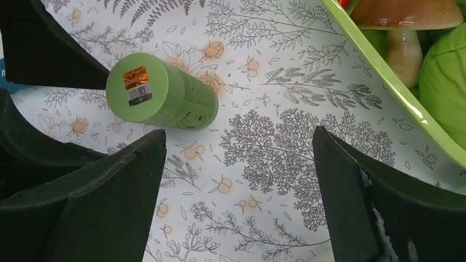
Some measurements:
To center on the mushroom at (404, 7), the arm must translate right.
